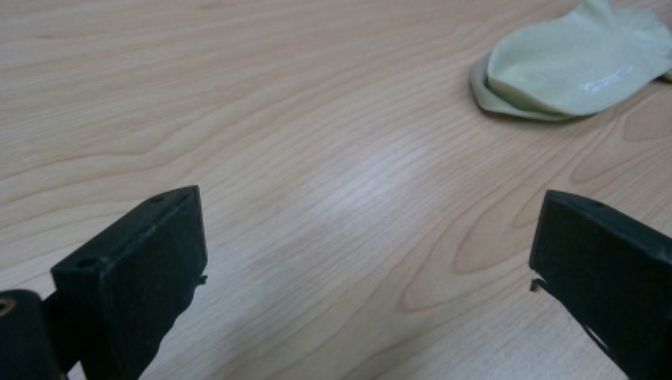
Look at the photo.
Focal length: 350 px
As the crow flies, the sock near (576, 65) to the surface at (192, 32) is 252 mm.
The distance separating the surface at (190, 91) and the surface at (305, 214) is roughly 97 mm.
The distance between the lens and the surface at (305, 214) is 145 mm.
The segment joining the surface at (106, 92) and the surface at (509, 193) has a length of 207 mm.
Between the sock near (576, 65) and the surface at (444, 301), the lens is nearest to the surface at (444, 301).
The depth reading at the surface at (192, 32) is 214 mm.
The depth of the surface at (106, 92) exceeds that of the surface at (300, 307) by 53 mm.
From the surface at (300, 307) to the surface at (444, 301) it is 54 mm.
